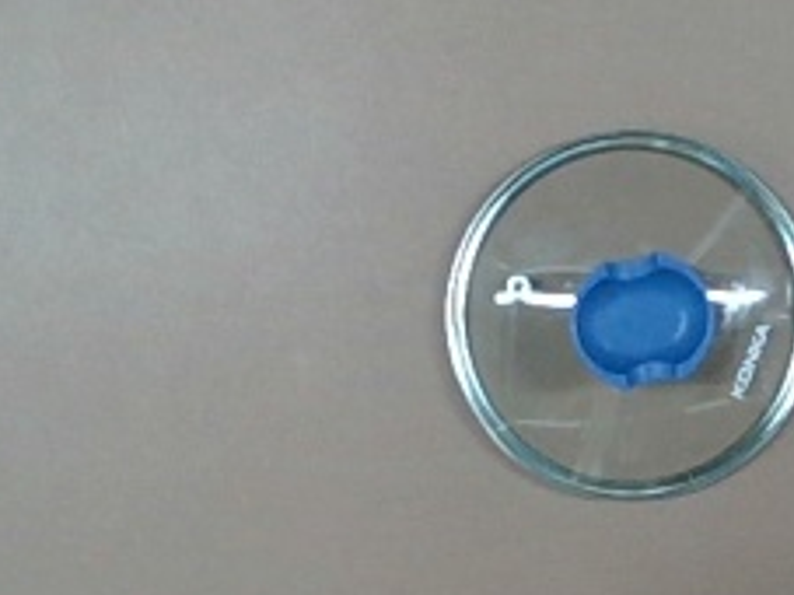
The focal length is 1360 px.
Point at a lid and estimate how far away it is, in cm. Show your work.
Pixel: (634, 281)
Opposite edges: (631, 131), (631, 495)
Size in the image = 495 - 131 = 364 px
Real size: about 17.2 cm
Distance = focal length * real size / size in the image = 1360 * 17.2 / 364 = 64.3 cm
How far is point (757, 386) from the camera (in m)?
0.644
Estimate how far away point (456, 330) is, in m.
0.640
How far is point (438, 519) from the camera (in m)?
0.648
